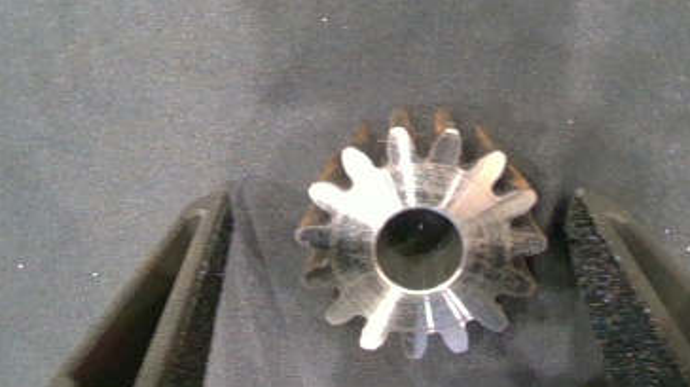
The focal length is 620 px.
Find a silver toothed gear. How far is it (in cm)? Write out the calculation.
Location: (419, 232)
Edges: (329, 166), (495, 295)
Size in the image = sqrt((495 - 329)^2 + (295 - 166)^2) = 210 px
True size: about 3.8 cm
Depth = focal length * true size / size in the image = 620 * 3.8 / 210 = 11.2 cm
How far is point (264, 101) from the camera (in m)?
0.13
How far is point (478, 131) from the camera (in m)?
0.12
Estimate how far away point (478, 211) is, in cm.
10.5
